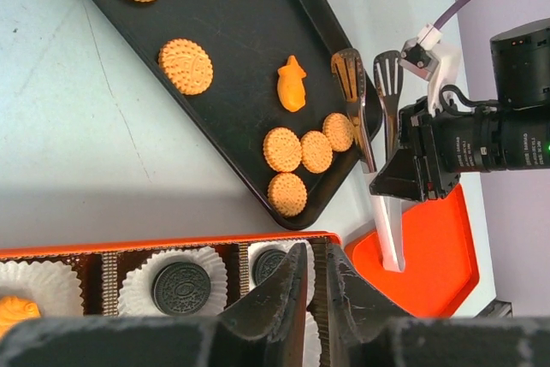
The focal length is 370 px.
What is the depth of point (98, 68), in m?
0.29
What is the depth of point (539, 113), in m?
0.29
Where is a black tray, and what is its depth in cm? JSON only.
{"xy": [249, 32], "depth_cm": 38.4}
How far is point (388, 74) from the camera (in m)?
0.37
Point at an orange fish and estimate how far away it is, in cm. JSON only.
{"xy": [292, 74], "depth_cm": 40.4}
